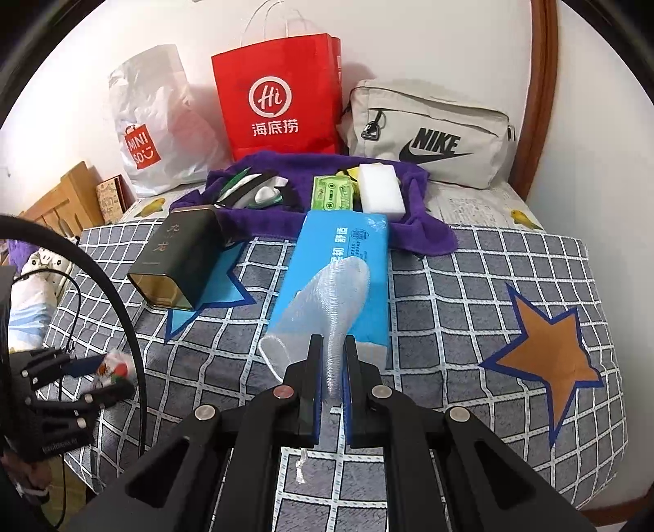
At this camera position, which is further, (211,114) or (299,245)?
(211,114)

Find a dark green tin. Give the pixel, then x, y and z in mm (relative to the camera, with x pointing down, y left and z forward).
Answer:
(180, 257), at (-21, 157, 225)

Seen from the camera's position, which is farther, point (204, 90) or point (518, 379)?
point (204, 90)

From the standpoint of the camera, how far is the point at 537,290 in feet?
0.81

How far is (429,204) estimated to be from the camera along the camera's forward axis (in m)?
0.38

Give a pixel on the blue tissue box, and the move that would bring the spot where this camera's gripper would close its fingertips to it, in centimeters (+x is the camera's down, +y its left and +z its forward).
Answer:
(319, 242), offset (-6.9, 1.3, 9.9)

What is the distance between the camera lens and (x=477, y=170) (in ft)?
1.30

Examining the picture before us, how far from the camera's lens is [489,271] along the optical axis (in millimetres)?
269

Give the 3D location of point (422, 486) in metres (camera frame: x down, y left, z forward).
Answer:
(0.046, -0.020, 0.039)

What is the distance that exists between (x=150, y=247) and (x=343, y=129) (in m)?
0.40

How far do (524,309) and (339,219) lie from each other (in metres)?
0.24

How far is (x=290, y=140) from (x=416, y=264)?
0.34 m

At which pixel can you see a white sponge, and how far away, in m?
(379, 188), 0.313 m

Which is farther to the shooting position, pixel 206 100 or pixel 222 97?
pixel 206 100

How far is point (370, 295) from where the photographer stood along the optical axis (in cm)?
18.6

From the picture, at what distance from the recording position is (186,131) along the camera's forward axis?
1.207 feet

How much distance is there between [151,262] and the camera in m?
0.22

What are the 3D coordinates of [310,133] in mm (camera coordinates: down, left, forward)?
(-271, 40, 413)

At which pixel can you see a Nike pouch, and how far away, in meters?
(428, 135), 0.371 meters

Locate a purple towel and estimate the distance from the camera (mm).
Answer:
(425, 233), 281 mm

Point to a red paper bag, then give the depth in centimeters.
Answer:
(278, 93), 35.7 centimeters

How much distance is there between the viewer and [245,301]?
0.25m

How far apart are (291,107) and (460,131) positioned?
12.34 inches
